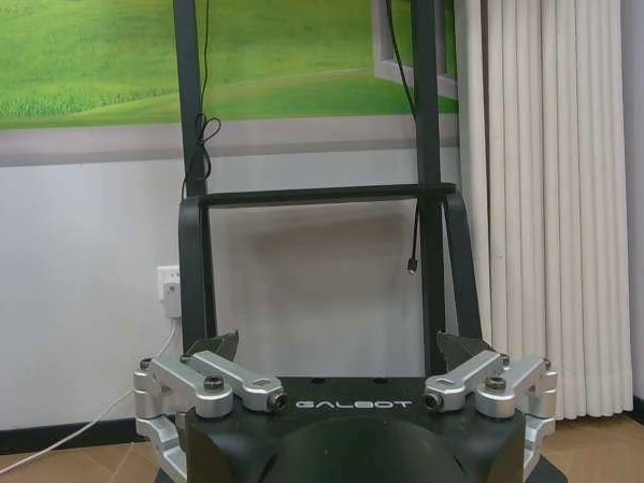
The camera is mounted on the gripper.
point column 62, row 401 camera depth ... 39 inches
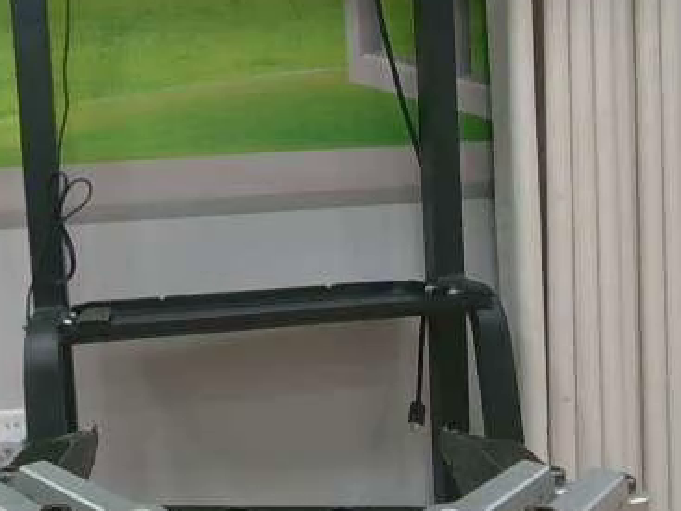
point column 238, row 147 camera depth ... 40 inches
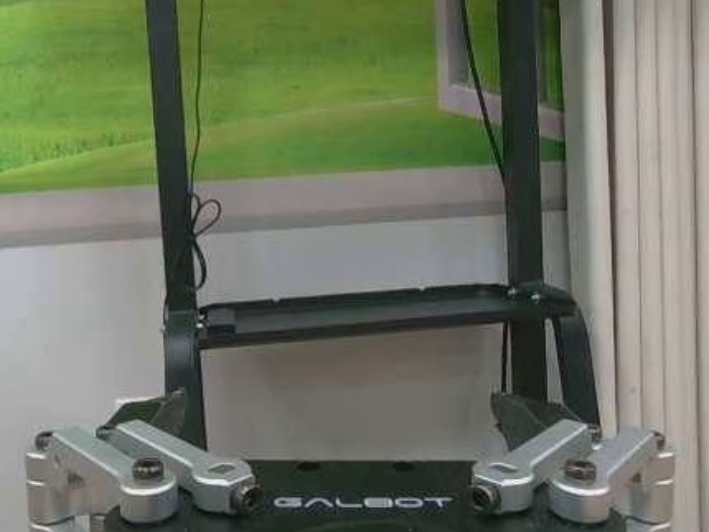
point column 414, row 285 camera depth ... 43 inches
